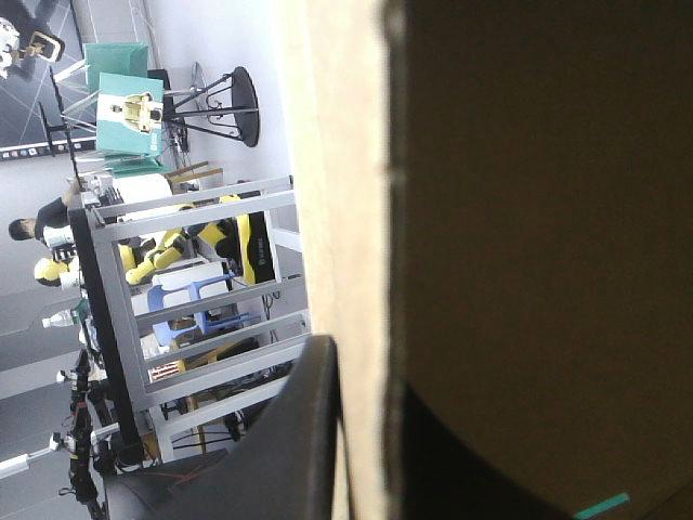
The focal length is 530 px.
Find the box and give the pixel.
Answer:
(347, 163)

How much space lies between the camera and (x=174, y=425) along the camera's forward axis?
1739 mm

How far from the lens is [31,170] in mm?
4390

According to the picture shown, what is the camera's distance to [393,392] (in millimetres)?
90

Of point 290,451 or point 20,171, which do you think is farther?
point 20,171

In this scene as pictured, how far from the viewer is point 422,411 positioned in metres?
0.084

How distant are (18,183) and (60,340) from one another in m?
1.336

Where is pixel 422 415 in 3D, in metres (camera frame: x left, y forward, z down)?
(-0.012, 0.083, 0.028)

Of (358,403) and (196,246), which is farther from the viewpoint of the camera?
(196,246)

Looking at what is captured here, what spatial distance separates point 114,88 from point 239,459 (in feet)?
12.335

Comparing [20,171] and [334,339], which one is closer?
[334,339]

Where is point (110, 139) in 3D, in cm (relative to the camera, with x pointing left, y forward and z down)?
(146.9, 343.0, -59.9)

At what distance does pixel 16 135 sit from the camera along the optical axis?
425.8 cm

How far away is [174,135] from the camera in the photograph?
14.797 feet

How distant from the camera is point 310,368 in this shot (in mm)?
98

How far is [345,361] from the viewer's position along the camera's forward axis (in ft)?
0.332

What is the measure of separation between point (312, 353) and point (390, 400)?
0.074 ft
